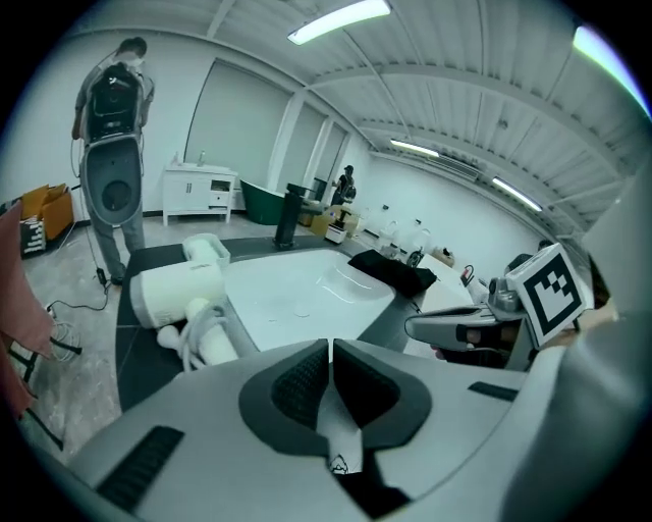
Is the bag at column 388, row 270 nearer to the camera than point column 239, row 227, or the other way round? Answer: bag at column 388, row 270
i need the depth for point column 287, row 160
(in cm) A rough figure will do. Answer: 290
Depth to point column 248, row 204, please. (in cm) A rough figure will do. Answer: 236
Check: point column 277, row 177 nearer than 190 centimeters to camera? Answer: no
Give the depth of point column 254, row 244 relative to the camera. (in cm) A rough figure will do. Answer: 41
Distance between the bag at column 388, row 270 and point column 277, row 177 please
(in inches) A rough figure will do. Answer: 127
